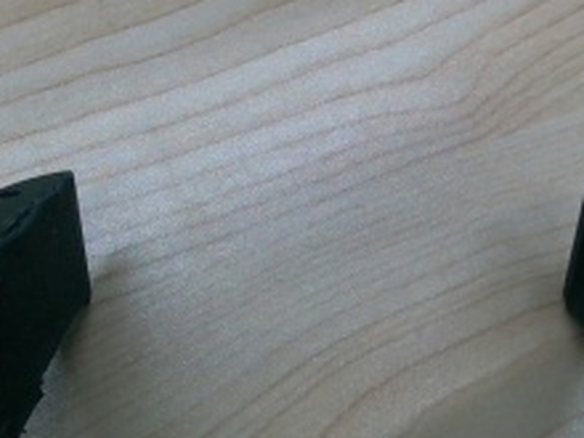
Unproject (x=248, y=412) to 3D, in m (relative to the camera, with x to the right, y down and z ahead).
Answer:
(-0.007, 0.032, 0.094)

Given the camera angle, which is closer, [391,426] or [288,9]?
[391,426]

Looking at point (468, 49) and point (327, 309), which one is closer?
point (327, 309)

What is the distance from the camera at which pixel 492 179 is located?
0.365ft

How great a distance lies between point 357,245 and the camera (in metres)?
0.106

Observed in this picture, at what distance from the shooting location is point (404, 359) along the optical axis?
3.84 inches

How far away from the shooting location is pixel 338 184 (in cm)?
11.0

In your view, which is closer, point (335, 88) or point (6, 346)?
point (6, 346)

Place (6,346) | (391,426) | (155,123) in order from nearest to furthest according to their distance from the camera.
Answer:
(6,346) < (391,426) < (155,123)

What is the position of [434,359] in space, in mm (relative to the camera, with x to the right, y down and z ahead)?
(24, 24, 98)

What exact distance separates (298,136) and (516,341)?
55 millimetres

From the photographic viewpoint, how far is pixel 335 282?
0.103m

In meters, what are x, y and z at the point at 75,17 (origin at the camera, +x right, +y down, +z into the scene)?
(-0.047, -0.044, 0.125)

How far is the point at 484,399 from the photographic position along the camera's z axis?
0.095 meters

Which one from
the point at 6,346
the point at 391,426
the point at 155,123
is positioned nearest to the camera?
the point at 6,346

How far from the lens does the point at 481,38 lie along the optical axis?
0.125 meters

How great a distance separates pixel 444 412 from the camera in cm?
9.4

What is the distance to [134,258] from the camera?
10.4cm

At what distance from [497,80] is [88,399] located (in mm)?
100

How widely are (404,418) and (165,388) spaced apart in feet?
0.130

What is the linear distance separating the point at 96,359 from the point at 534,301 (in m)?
0.077

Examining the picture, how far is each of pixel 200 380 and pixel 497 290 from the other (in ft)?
0.178

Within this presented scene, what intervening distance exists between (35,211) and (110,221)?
30 mm
